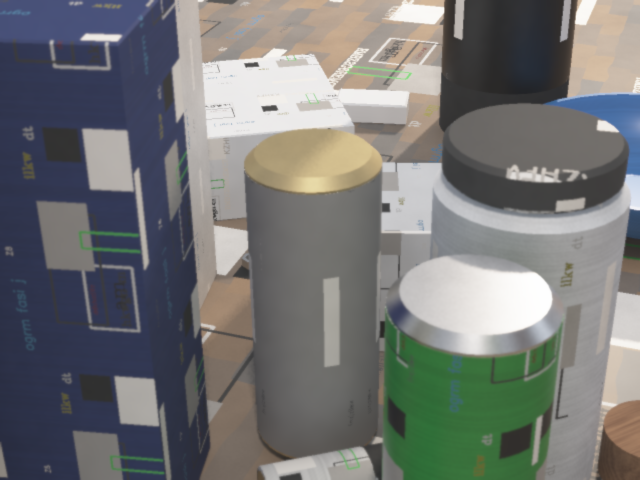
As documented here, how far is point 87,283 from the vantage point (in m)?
0.355

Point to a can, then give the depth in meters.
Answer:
(315, 288), 0.411 meters

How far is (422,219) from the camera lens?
505 mm

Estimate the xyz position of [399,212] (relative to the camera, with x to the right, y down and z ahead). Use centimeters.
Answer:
(3.8, -1.3, 51.1)

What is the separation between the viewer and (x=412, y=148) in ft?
2.415

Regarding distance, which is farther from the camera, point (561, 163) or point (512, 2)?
point (512, 2)

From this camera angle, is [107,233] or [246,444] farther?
[246,444]

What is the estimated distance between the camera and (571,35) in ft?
2.349

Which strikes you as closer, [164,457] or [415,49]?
[164,457]

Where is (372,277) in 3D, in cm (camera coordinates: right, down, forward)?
(2.1, 1.5, 42.4)

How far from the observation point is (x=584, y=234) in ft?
1.194

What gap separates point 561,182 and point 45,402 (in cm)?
19.4

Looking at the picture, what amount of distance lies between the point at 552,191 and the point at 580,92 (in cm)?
48.9

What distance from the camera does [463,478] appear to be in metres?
0.325

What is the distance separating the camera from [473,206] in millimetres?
372

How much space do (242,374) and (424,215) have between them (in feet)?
0.375

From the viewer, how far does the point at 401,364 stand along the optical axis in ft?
1.047

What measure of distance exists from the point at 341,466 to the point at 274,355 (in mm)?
54
